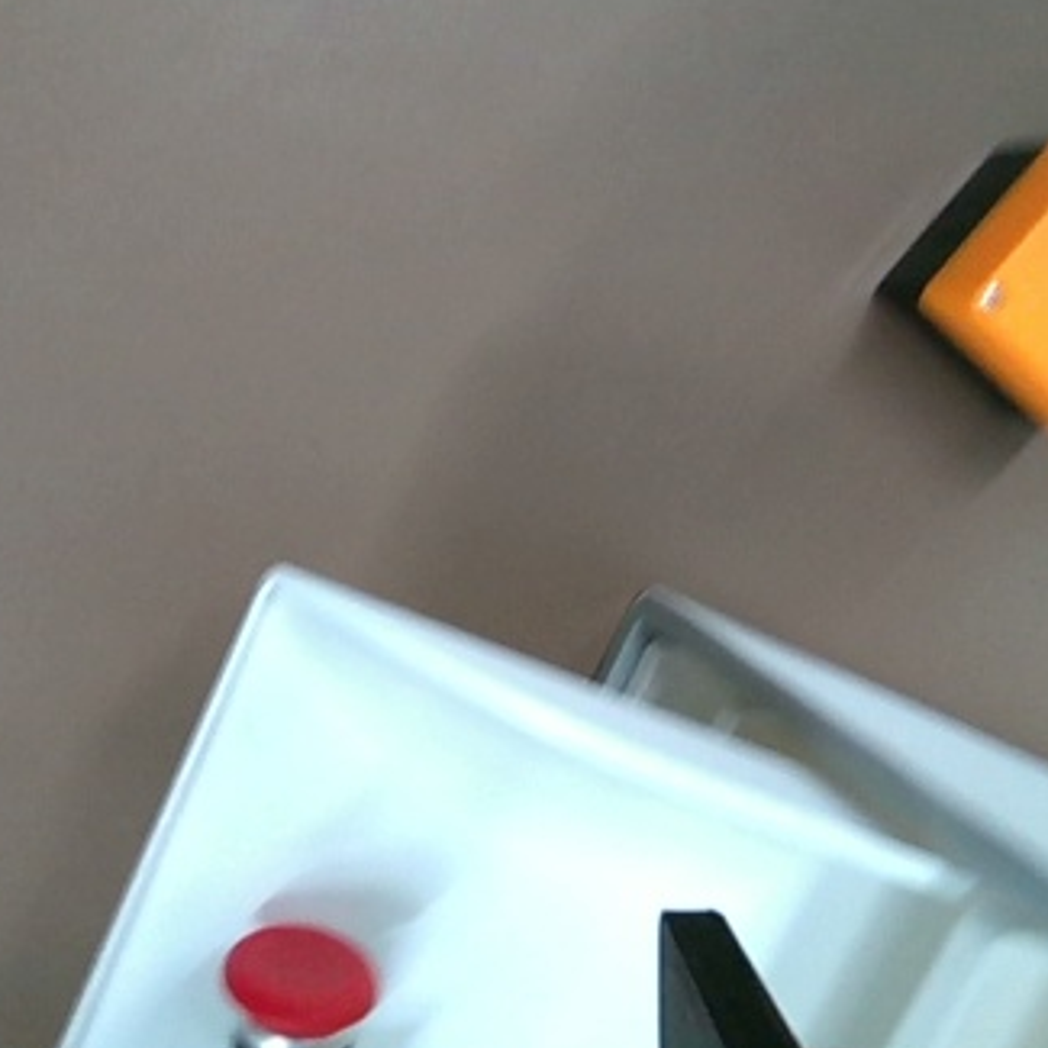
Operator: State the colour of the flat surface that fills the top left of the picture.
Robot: The surface is a brownish grey.
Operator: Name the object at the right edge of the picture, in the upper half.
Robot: an orange block-like object with a black side
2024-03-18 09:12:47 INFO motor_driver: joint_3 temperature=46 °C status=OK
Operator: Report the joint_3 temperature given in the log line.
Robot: 46 °C
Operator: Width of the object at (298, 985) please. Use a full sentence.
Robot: For the object at (298, 985), the width is 37mm.
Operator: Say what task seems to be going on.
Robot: perhaps picking or placing items in a tray
